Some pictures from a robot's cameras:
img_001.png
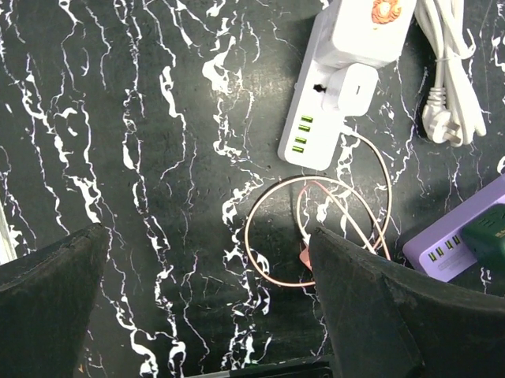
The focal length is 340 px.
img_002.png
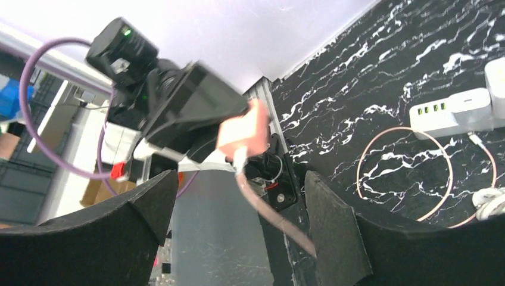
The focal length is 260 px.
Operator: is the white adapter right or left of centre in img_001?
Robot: Right.
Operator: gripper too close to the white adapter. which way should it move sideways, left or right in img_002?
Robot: Left.
